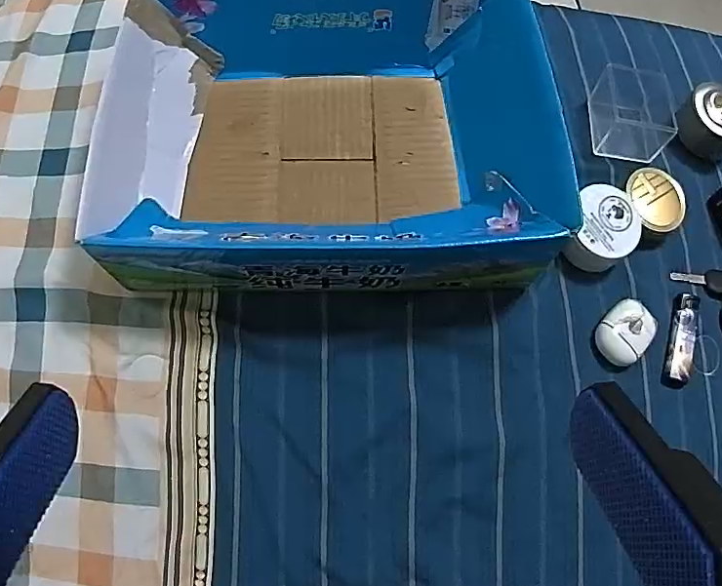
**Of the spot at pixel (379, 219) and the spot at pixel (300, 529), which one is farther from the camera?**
spot at pixel (379, 219)

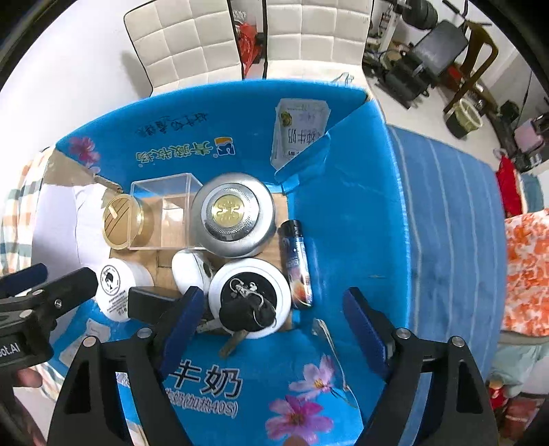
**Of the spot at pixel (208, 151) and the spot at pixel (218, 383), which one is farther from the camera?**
spot at pixel (208, 151)

